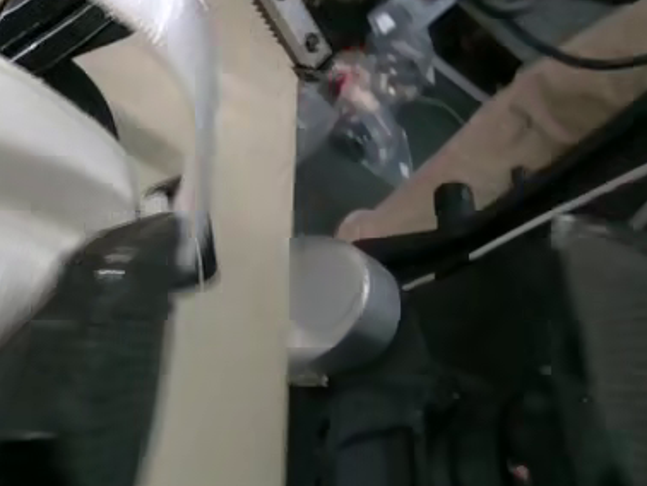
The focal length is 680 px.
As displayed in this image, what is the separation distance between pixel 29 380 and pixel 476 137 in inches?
31.49

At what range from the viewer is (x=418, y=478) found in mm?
354

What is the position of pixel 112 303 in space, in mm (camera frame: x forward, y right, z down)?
(71, -22, 6)

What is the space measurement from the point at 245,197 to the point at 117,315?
0.592 ft

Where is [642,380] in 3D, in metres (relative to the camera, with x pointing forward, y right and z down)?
(0.081, 0.037, 0.016)

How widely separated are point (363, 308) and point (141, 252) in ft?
1.122

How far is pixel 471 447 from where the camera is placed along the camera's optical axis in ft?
1.126

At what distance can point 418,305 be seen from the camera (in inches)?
18.96

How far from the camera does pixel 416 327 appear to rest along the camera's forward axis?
442mm

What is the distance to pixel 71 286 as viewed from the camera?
0.245 ft

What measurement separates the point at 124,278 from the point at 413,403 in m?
0.322

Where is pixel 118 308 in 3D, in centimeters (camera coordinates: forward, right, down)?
(7.2, -2.2, 0.7)

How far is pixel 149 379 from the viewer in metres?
0.081

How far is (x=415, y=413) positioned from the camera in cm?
37.3

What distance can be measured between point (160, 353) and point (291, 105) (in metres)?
0.227

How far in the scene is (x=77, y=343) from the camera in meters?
0.066

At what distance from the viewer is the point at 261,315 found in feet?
0.749
